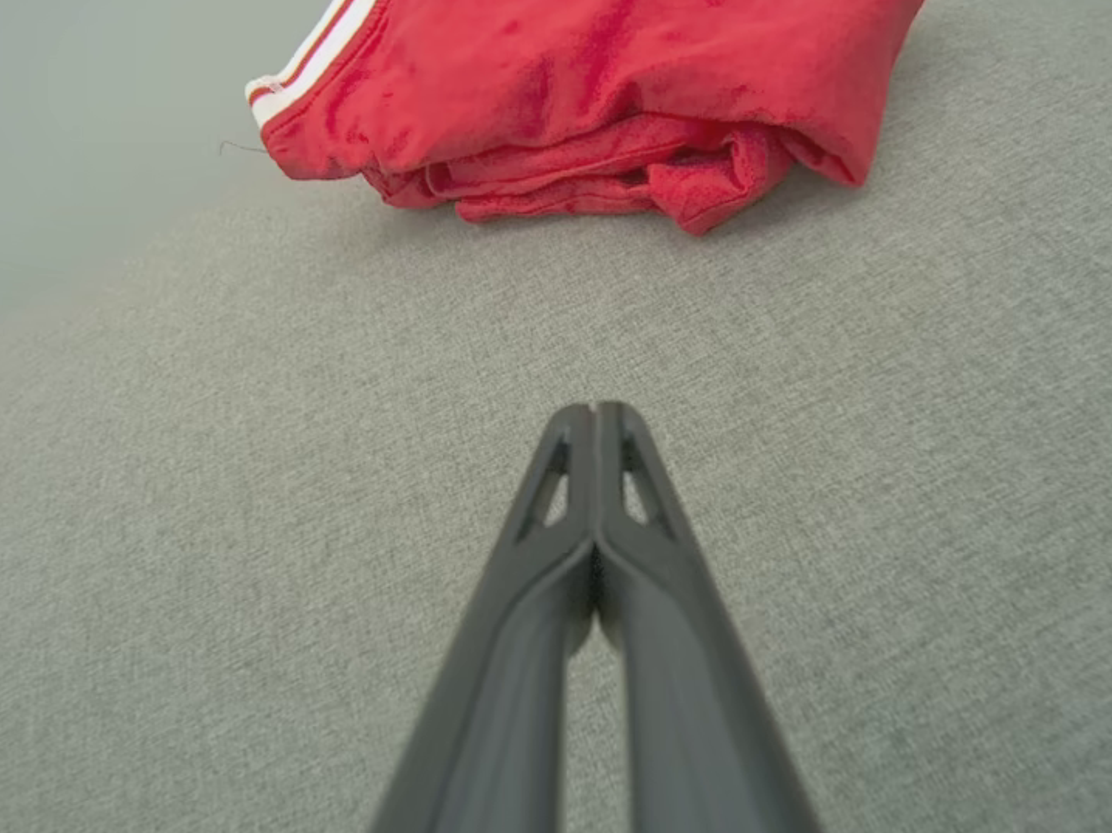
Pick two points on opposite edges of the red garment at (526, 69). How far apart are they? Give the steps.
Physical size ~ 21.0 cm
Opposite edges: (250, 98), (905, 31)
Size in pixels = sqrt((905 - 250)**2 + (98 - 31)**2) = 658 px
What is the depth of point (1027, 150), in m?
0.201
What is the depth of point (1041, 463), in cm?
15.4
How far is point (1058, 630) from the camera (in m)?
0.138
